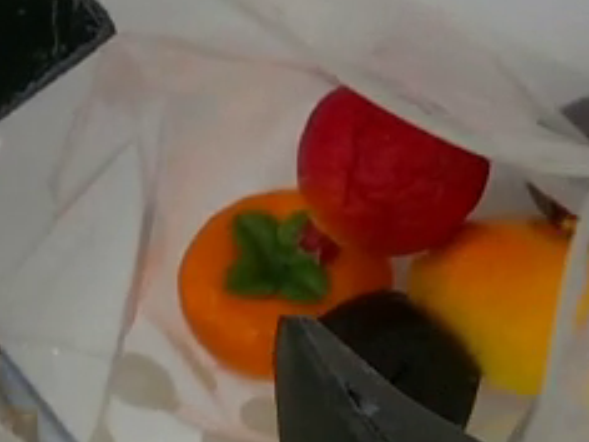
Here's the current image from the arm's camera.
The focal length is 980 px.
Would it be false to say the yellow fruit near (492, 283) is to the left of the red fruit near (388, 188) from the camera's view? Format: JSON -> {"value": "yes"}
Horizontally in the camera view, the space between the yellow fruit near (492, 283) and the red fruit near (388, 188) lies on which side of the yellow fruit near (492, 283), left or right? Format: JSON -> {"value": "left"}
